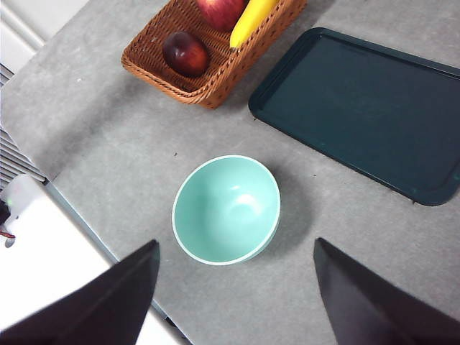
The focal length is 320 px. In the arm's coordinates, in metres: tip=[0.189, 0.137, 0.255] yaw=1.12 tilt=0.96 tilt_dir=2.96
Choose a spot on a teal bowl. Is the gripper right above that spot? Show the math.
Teal bowl: pixel (226, 208)
Going straight down, the gripper lands at: (320, 319)
Gap right in the image ≈ -0.093 m
Gap up in the image ≈ 0.123 m
Image right, in the arm's axes = (cos(yaw), sin(yaw)) = (cos(1.12), sin(1.12)) = (0.436, 0.900)
Image up, in the arm's axes = (-sin(yaw), cos(yaw)) = (-0.900, 0.436)
Move = gap right × image right + gap up × image up = -0.093 × (0.436, 0.900) + 0.123 × (-0.900, 0.436) = (-0.151, -0.030) m
Target = tip + move = (0.189, 0.137) + (-0.151, -0.030) = (0.038, 0.107) m
Length of the move = √((-0.151)² + (-0.030)²) = 0.154 m
Lined up (within 0.02 m)? 0.154 ≥ 0.02, so no
